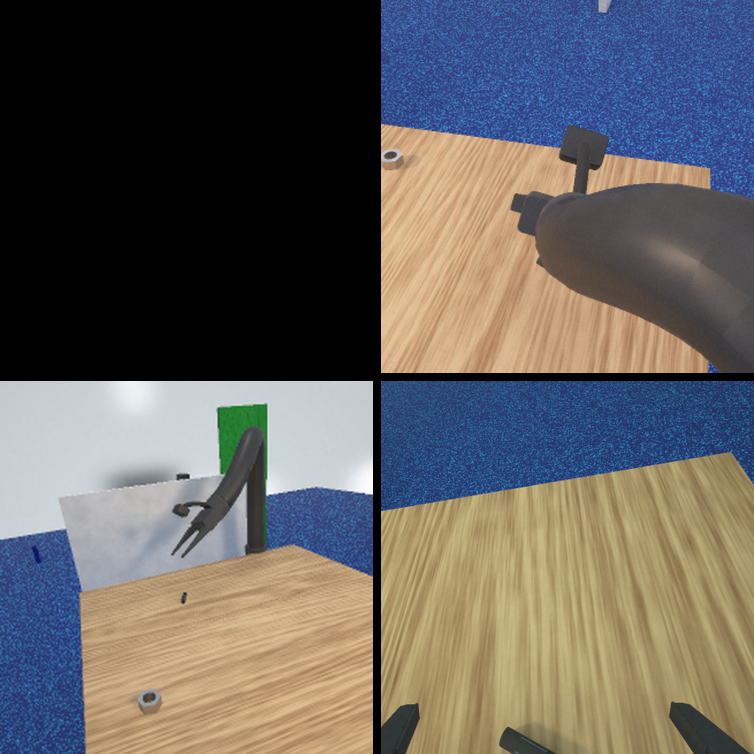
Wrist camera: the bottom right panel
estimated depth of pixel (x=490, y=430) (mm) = 1838
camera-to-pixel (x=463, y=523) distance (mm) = 376
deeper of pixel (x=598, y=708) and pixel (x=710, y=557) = pixel (x=710, y=557)
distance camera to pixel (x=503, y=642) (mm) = 273
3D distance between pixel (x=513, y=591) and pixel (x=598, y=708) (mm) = 132
